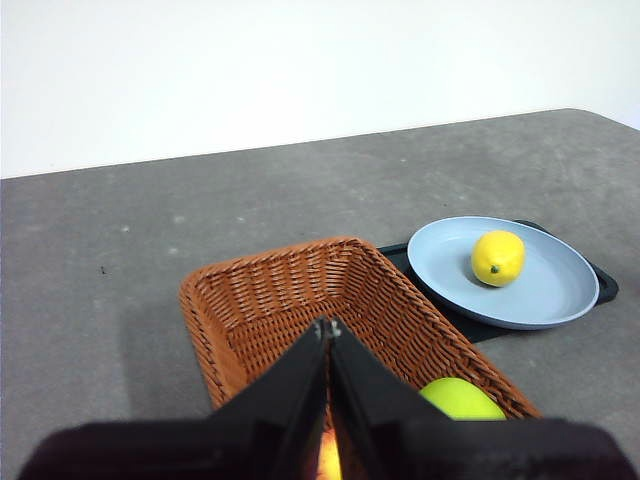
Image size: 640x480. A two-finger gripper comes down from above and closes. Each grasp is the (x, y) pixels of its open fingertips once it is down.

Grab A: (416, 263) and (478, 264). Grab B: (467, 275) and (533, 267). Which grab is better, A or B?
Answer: B

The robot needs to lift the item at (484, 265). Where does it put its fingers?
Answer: [[461, 254], [531, 275]]

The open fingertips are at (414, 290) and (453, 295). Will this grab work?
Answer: No

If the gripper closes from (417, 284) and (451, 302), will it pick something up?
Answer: No

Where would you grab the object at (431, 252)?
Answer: [[513, 301], [573, 349]]

